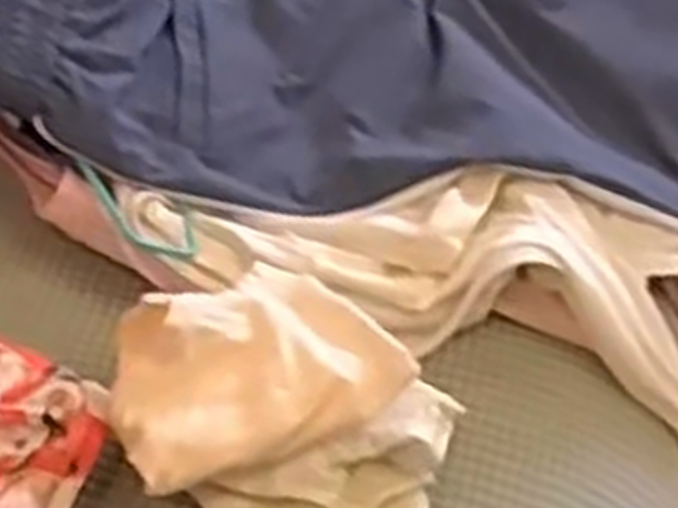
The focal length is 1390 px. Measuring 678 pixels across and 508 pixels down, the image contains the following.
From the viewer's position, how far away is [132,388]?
617mm

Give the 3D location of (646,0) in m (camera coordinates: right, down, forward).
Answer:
(0.190, -0.157, 0.870)

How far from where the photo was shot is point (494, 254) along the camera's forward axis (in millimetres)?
707

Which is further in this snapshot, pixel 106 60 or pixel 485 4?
pixel 485 4

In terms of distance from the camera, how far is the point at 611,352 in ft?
2.379

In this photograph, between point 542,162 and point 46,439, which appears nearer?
point 46,439

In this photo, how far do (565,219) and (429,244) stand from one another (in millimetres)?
80

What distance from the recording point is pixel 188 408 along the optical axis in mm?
609

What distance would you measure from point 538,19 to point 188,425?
14.43 inches

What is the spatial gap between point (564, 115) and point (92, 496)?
0.339 m

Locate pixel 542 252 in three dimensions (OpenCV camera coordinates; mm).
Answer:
(100, -1, 699)

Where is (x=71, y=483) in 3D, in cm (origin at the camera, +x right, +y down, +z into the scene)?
(-11.3, 9.7, 59.4)

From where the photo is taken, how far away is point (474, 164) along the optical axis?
2.511ft

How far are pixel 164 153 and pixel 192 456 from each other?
0.196m

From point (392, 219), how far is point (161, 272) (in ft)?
0.428

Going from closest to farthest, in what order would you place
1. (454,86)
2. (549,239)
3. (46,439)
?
(46,439), (549,239), (454,86)

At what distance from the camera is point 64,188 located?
2.341 ft

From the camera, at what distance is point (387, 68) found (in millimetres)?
830

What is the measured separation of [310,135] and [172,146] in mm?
86

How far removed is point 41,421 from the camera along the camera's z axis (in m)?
0.579

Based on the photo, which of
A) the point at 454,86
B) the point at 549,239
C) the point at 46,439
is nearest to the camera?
the point at 46,439

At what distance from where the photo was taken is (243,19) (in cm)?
83.3
